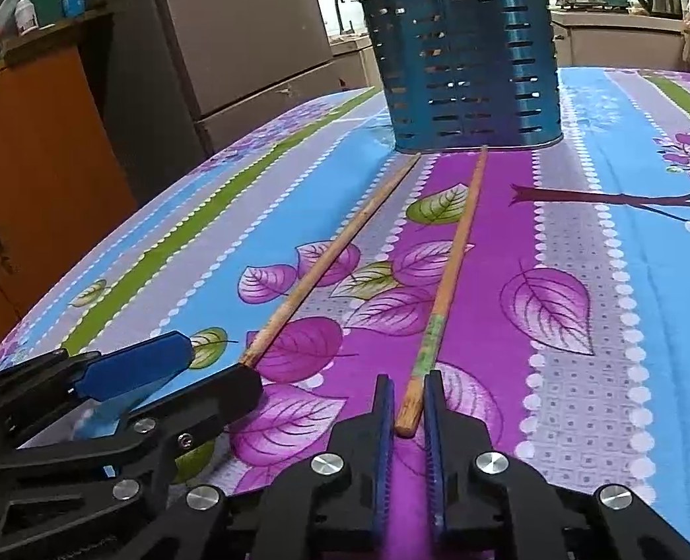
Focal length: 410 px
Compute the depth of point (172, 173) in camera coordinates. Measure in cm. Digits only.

90.7

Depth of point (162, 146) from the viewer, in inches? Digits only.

34.1

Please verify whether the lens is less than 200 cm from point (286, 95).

Yep

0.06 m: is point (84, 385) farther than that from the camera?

Yep

